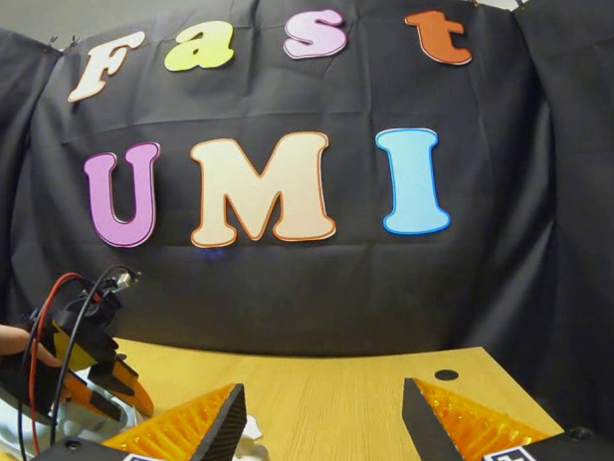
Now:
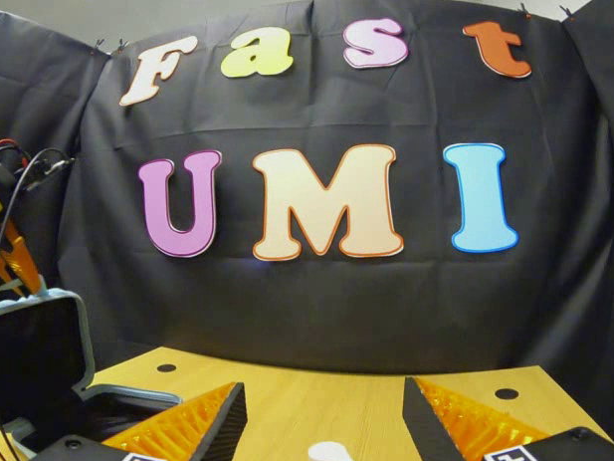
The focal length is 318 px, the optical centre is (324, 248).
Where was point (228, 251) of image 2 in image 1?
[168, 239]
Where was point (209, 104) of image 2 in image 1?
[151, 97]
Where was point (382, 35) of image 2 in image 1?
[323, 26]
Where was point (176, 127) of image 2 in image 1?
[119, 121]
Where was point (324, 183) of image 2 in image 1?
[258, 171]
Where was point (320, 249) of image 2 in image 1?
[255, 234]
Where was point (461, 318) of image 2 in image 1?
[395, 299]
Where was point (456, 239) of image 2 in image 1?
[387, 222]
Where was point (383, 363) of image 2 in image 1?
[320, 346]
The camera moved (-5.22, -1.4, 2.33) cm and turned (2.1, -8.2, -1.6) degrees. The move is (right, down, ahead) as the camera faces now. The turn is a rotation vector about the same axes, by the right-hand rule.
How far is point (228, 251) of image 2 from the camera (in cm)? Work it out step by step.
Same point in image 1: (168, 239)
Lens distortion: too large to triangulate
Depth ~ 82.5 cm
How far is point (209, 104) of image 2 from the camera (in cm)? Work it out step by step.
Same point in image 1: (151, 97)
Lens distortion: too large to triangulate
Depth ~ 86.7 cm
